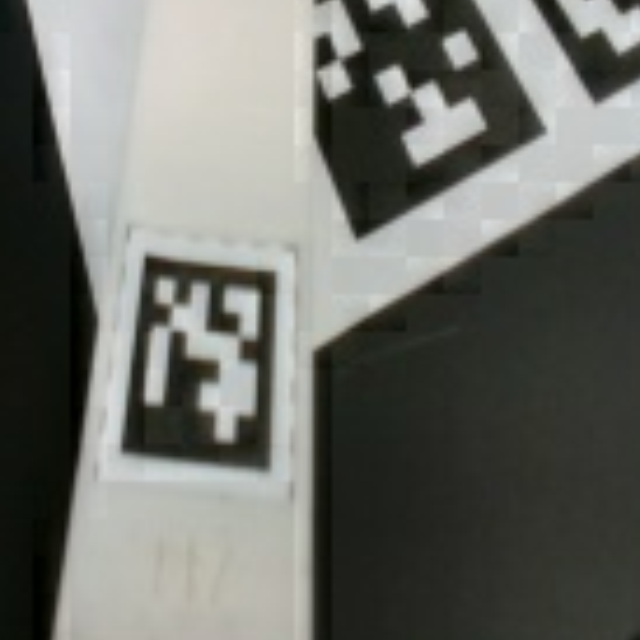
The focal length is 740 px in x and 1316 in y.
- farthest of pixel (478, 539) and pixel (343, 63): pixel (343, 63)
- closest between pixel (460, 67) and pixel (184, 63): pixel (184, 63)
- pixel (460, 67) ↔ pixel (72, 394) distance: 9.8cm
